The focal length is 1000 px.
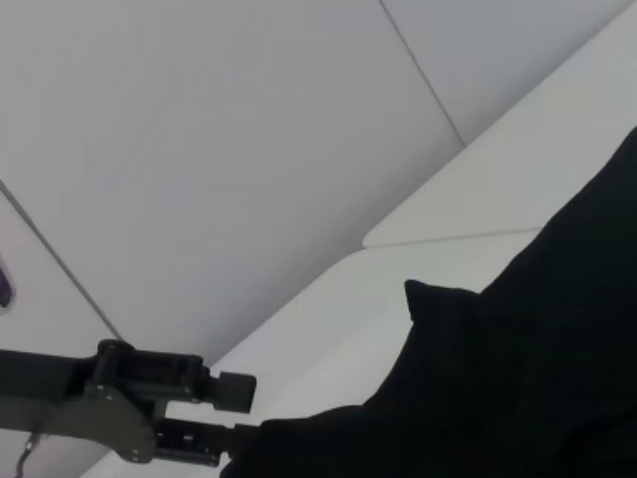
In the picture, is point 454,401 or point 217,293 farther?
point 217,293

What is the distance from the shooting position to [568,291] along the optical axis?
1.837 ft

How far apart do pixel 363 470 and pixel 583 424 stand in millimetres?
127

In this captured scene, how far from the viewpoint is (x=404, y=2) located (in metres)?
0.99

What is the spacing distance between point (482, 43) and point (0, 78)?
46.7 centimetres

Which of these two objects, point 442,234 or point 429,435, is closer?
point 429,435

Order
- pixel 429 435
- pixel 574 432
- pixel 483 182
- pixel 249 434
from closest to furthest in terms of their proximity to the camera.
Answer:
1. pixel 574 432
2. pixel 429 435
3. pixel 249 434
4. pixel 483 182

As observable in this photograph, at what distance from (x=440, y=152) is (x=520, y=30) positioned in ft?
0.53

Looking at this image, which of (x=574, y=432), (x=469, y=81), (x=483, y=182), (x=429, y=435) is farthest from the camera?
(x=469, y=81)

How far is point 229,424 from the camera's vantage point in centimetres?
70.6

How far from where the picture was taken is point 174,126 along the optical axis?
89.2 centimetres

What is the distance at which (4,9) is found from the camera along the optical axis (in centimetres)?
83.5

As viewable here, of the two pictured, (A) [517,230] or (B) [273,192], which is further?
(B) [273,192]

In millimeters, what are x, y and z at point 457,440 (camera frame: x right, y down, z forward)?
(68, 100, 487)

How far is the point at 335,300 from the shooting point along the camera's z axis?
31.96 inches

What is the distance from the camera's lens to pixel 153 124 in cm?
88.4

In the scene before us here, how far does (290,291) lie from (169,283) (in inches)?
4.51

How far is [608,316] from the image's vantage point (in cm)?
50.8

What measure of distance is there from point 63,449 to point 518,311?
0.45 m

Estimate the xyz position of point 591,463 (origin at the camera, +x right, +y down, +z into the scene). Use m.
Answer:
(0.113, 0.093, 0.405)

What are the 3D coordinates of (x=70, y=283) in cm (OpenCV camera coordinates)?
(-20.6, 3.8, 85.7)

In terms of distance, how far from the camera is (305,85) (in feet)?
3.10

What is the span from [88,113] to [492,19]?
1.388ft
